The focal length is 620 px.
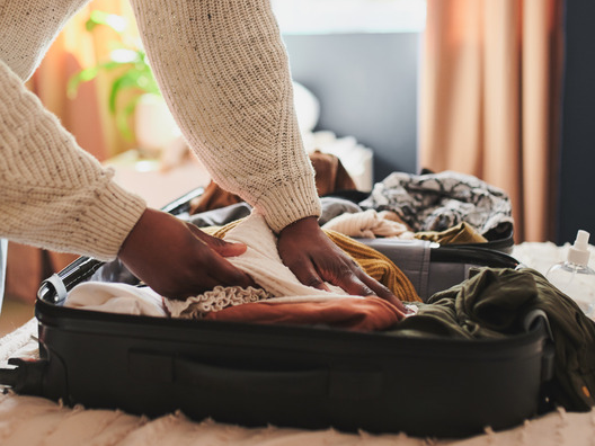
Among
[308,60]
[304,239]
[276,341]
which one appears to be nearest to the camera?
[276,341]

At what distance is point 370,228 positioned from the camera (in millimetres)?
1053

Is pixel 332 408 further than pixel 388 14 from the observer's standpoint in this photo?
No

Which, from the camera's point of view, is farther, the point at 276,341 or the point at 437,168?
the point at 437,168

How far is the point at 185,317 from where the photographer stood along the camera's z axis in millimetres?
644

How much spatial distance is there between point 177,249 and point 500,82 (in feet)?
6.27

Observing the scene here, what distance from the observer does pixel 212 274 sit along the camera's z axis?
2.19ft

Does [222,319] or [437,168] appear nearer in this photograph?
[222,319]

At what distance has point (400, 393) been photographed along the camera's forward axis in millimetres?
563

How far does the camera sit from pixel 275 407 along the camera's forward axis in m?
0.59

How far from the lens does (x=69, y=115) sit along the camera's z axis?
2676 mm

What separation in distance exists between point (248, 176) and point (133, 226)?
22cm

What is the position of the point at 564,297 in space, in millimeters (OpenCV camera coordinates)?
(294, 83, 683)

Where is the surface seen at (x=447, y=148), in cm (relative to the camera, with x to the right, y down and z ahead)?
(60, -30, 244)

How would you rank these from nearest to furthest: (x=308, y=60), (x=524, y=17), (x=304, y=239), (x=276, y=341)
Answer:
(x=276, y=341)
(x=304, y=239)
(x=524, y=17)
(x=308, y=60)

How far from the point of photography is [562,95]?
240 cm

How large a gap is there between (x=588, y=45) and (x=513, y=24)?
1.23ft

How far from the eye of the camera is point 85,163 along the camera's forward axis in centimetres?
63

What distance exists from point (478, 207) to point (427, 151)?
1312 mm

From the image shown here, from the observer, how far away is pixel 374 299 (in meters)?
0.64

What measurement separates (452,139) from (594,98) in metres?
0.57

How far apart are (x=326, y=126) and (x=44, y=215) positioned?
7.08 feet

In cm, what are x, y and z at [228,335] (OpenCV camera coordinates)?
(-7, 11, 58)
